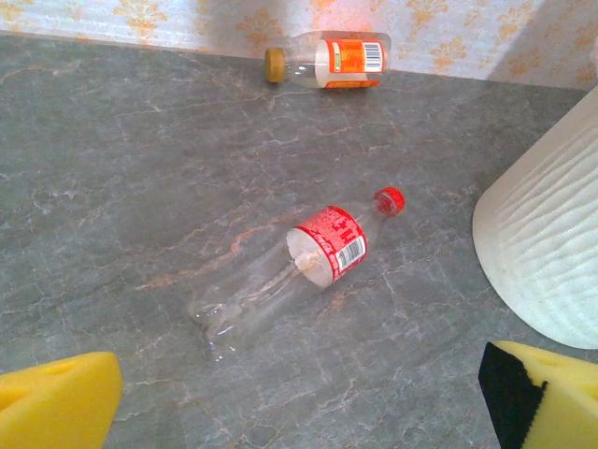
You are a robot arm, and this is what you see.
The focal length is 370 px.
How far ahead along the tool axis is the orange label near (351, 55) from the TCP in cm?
44 cm

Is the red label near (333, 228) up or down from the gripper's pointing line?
Down

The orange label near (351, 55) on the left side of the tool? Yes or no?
No

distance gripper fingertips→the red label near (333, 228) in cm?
23 cm

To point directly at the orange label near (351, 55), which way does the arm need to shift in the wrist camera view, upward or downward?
Up

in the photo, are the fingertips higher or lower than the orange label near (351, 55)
Lower

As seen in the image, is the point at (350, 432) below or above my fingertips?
Below

